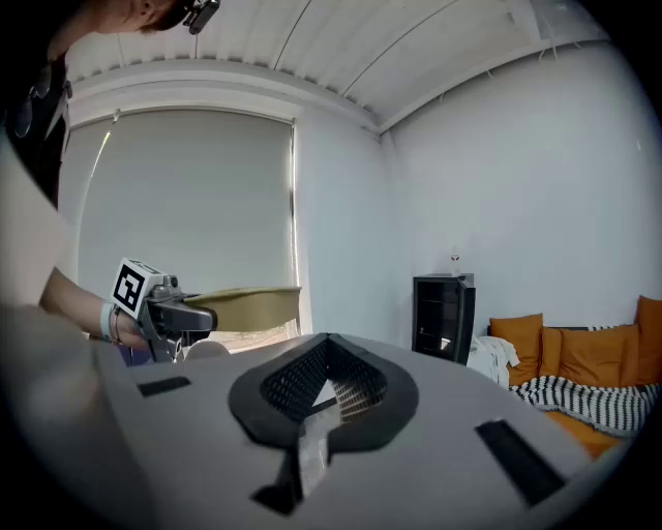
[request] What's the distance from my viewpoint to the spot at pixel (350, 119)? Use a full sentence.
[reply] The spot at pixel (350, 119) has a depth from the camera of 1.380 m.
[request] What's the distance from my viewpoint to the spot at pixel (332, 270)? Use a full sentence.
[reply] The spot at pixel (332, 270) has a depth from the camera of 1.154 m.
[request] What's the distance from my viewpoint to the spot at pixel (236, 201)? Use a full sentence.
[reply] The spot at pixel (236, 201) has a depth from the camera of 1.017 m.
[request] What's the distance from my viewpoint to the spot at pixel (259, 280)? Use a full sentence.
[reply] The spot at pixel (259, 280) has a depth from the camera of 1.081 m.
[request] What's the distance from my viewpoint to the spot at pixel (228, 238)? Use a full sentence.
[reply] The spot at pixel (228, 238) has a depth from the camera of 0.984 m.
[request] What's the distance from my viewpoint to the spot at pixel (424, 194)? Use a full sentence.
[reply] The spot at pixel (424, 194) has a depth from the camera of 1.321 m.
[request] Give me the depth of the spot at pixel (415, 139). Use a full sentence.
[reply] Looking through the camera, the spot at pixel (415, 139) is about 1.293 m away.
